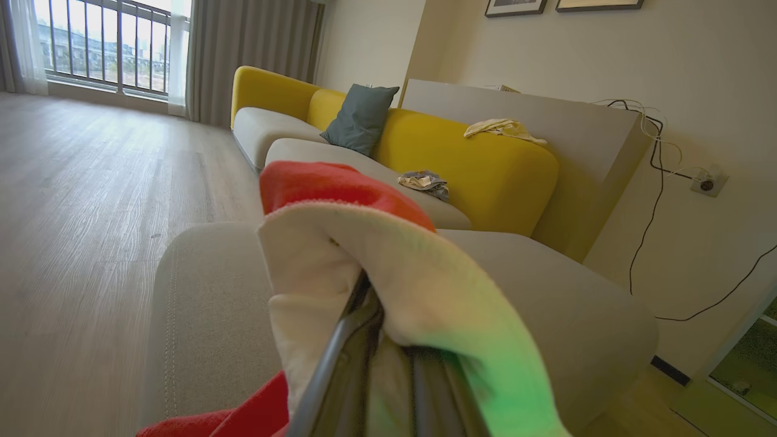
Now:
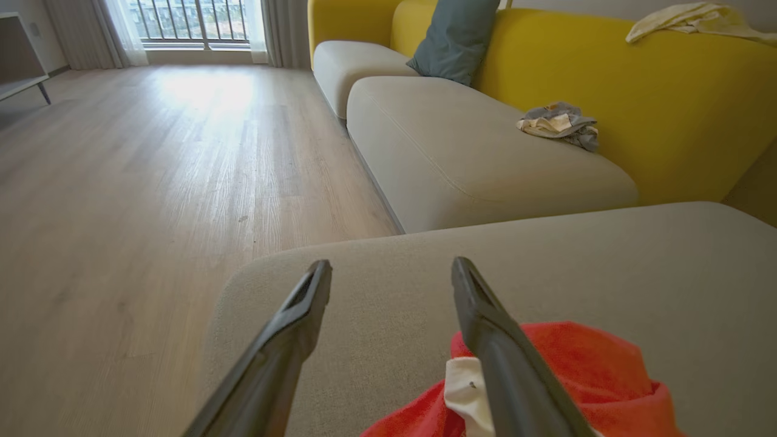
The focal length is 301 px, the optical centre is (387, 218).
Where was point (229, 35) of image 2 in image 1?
[147, 85]
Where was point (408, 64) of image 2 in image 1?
[321, 135]
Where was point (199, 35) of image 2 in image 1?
[114, 79]
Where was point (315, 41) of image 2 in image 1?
[238, 105]
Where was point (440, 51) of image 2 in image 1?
[347, 129]
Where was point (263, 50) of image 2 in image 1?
[182, 104]
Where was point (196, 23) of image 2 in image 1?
[113, 68]
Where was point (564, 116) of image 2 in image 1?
[427, 178]
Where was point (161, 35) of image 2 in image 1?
[70, 71]
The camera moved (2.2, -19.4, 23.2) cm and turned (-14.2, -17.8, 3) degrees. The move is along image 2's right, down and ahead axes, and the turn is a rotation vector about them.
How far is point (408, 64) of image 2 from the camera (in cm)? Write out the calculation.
Match in image 1: (321, 135)
Lens distortion: small
Without the rotation = (321, 135) rotated by (14.2, 17.8, -3) degrees = (407, 51)
Shift in y = 51 - 64 = -13 px
Pixels from centre = 51 - 218 = -167 px
Depth = (focal length * move down - pixels from centre * move ahead) / shift = (301 * (-19.4) - (-167) * 23.2) / (-13) = (-5839.4 - (-3874.4)) / (-13) = -1965 / (-13) = 151.2 cm
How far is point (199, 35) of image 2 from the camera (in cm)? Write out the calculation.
Match in image 1: (114, 79)
Lens distortion: too large to triangulate
Estimated depth ≈ 275.2 cm
